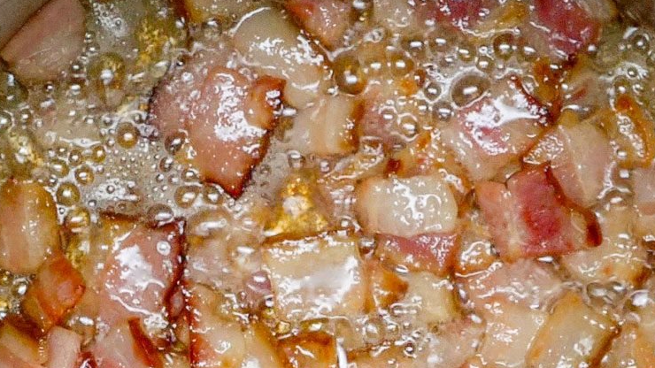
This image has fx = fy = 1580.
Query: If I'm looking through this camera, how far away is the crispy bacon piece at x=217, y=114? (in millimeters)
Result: 309 millimeters.
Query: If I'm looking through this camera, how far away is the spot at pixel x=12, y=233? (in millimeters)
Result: 312 millimeters.
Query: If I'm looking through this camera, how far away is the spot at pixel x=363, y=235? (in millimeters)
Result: 314 millimeters.
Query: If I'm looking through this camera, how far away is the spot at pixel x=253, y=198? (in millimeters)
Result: 317 millimeters.
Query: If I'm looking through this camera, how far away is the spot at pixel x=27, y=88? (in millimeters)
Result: 316 millimeters.
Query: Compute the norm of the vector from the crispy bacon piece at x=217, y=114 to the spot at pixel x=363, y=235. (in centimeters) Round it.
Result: Roughly 4 centimeters in a straight line.
